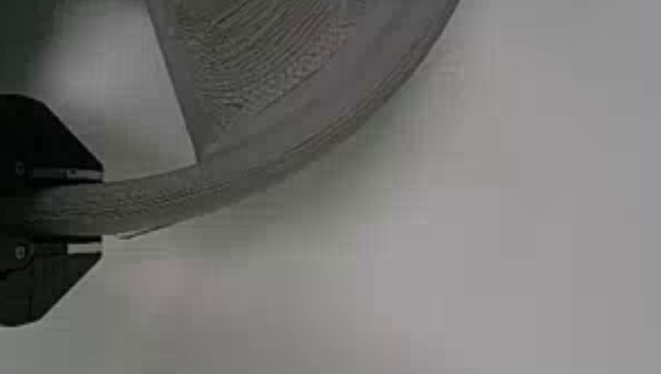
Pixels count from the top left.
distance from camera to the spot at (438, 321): 246 millimetres.
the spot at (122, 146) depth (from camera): 197 millimetres.
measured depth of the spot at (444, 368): 247 millimetres.
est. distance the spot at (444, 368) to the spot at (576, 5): 209 millimetres.
